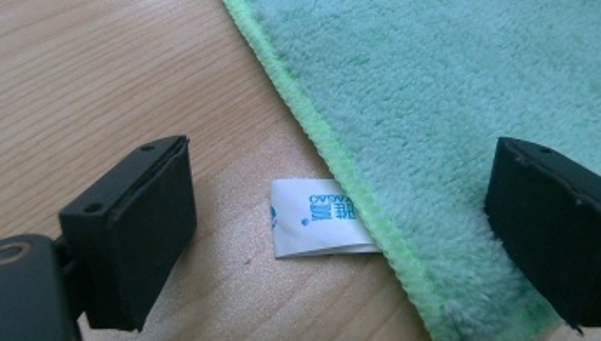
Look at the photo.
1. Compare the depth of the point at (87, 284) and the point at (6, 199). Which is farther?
point at (6, 199)
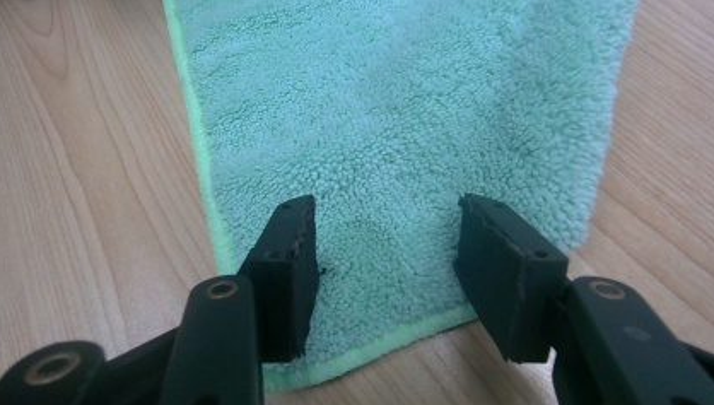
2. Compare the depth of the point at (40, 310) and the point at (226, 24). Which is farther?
point at (226, 24)
